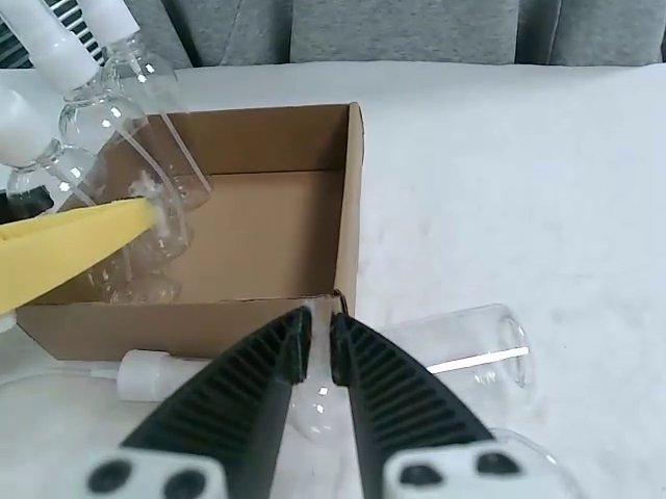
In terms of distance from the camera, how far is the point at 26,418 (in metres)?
0.228

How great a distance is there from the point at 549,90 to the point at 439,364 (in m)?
0.293

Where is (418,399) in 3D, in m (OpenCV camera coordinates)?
(0.016, 0.031, 0.098)

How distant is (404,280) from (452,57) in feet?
0.942

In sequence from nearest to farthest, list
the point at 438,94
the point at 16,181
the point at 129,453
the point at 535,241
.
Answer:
the point at 129,453
the point at 16,181
the point at 535,241
the point at 438,94

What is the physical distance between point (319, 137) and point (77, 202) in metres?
0.161

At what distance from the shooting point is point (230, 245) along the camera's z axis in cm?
30.1

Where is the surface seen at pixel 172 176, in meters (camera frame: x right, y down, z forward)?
(-0.106, -0.046, 0.294)

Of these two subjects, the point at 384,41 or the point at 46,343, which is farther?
the point at 384,41

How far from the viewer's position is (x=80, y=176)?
0.219 m

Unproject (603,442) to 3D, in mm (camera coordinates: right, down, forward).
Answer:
(111, 82, 200)

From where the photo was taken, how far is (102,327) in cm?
21.5

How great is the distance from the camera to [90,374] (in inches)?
9.51

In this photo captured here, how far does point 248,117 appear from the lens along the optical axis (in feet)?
1.035

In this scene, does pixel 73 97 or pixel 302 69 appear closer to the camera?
pixel 73 97

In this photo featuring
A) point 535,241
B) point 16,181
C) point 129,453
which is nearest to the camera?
point 129,453

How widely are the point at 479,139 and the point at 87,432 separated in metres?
0.318

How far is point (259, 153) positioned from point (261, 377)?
253mm

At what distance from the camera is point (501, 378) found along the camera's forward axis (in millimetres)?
222

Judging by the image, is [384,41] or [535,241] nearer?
[535,241]

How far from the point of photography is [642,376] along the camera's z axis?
21.9 cm

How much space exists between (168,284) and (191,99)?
0.242m

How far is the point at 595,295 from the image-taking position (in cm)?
25.3
